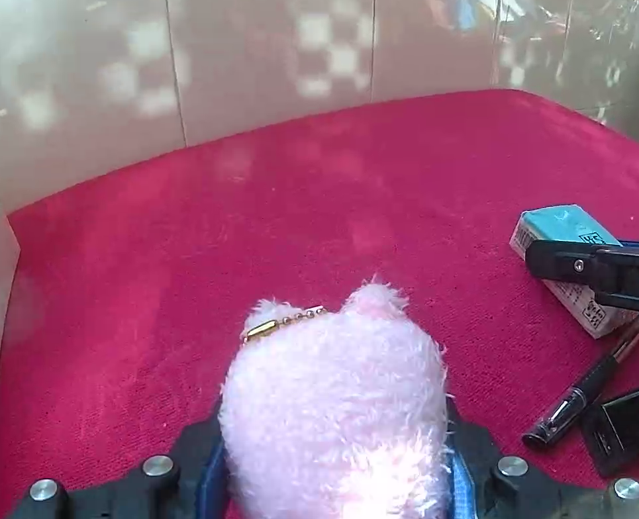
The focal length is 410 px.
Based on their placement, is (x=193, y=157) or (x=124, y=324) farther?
(x=193, y=157)

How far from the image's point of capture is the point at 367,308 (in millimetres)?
108

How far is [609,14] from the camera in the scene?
20.78 inches

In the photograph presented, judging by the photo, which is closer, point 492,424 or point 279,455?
point 279,455

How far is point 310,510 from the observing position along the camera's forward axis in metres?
0.072

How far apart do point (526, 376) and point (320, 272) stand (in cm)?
11.2

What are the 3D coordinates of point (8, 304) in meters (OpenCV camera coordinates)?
(-0.185, 0.024, 0.190)

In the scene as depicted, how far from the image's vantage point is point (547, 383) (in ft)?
0.495

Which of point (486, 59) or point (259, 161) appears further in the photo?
point (486, 59)

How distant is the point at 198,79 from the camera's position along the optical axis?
1.006 ft

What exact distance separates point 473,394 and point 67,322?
197 millimetres

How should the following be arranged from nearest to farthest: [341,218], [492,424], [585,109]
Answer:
1. [492,424]
2. [341,218]
3. [585,109]

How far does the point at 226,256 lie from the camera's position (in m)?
0.218

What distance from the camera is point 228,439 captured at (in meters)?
0.088

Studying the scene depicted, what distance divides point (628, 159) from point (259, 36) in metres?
0.381

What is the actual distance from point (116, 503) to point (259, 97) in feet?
1.119

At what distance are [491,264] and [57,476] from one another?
23.3cm

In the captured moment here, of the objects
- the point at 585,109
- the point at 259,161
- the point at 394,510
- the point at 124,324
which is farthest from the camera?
the point at 585,109

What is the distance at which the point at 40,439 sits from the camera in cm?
13.1

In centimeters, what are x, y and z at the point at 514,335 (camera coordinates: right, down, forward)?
(9.1, 3.5, 17.2)

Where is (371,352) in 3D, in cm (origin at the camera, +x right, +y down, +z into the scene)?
(1.2, 2.2, 9.3)

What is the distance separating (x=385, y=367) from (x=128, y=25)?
1.002ft

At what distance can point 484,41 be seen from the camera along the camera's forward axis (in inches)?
16.99
